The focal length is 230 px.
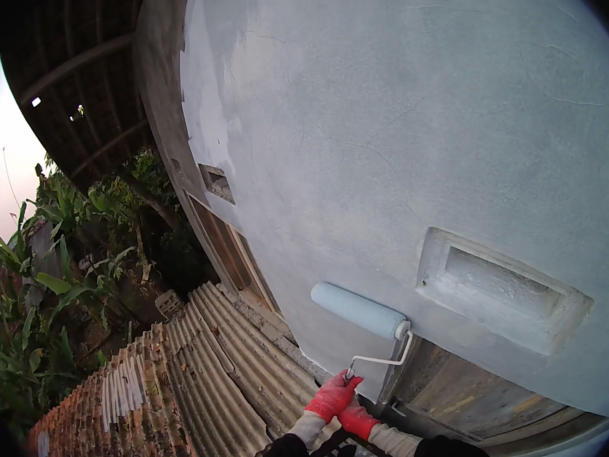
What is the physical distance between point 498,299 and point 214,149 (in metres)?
0.771

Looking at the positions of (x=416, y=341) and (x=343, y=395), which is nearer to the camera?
(x=343, y=395)

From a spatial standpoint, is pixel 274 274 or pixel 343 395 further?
pixel 274 274

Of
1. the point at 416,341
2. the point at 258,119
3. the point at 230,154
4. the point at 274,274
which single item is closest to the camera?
the point at 258,119

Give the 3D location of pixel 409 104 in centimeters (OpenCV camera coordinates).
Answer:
(10.7, -12.9, 20.0)

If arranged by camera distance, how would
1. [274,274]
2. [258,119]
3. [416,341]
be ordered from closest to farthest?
[258,119], [416,341], [274,274]

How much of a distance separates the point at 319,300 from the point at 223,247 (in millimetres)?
1411

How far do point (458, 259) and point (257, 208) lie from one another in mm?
487

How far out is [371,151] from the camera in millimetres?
273

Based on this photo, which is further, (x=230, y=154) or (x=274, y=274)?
(x=274, y=274)

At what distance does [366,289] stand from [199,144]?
2.335 feet

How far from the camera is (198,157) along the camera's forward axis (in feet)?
2.677

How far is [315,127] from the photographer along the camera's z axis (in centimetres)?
31.9

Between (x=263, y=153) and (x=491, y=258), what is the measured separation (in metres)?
0.441

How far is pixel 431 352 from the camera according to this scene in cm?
55.0

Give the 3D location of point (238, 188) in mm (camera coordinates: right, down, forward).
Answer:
(-188, -114, 644)

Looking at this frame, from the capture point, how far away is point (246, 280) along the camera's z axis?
200.9cm

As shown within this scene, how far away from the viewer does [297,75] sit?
0.924 ft

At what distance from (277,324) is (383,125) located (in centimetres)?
172.9

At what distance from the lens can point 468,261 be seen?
317 millimetres

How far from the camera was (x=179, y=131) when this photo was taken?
2.811 ft

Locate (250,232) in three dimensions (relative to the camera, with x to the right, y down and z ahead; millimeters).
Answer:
(-178, 14, 757)

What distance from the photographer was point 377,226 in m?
0.333
